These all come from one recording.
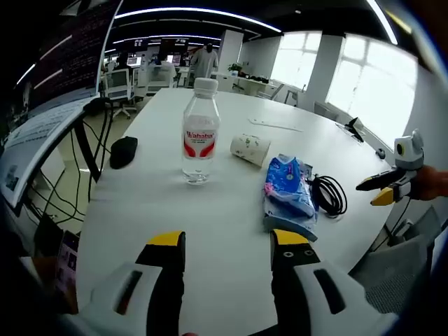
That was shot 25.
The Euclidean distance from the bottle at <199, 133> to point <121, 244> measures 19.9 cm.
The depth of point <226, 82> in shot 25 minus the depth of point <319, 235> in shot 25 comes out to 269.5 cm.
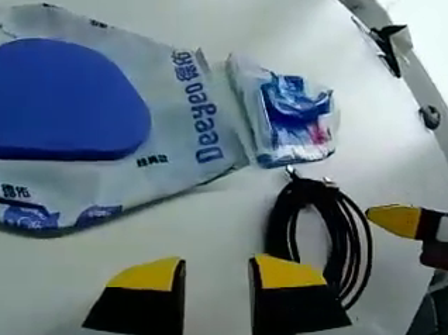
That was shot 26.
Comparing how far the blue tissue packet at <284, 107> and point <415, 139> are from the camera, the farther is point <415, 139>.
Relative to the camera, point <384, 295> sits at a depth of 27.6 cm.
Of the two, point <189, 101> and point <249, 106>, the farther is point <249, 106>.
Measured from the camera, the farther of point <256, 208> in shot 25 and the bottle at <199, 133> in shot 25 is point <256, 208> in shot 25.
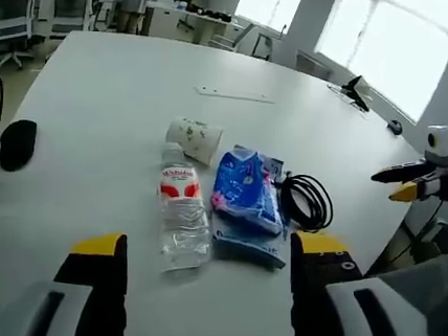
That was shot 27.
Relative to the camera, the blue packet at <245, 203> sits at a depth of 30.3 cm.
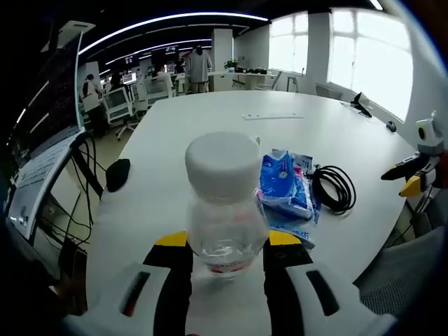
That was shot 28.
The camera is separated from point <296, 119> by 56.6 cm.
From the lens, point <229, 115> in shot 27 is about 54.3 cm away.
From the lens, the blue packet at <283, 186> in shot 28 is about 23.8 cm away.
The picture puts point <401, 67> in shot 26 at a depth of 136.8 cm.
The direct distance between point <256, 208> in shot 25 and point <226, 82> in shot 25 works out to 330.7 cm.
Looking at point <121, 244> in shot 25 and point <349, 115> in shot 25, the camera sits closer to point <121, 244> in shot 25.
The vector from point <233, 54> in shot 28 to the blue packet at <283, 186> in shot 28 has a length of 620.6 cm.
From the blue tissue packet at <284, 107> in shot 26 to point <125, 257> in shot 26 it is 18.6 cm.
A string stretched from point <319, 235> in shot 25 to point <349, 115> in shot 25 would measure 287.5 cm.
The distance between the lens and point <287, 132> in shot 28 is 46.2 cm.
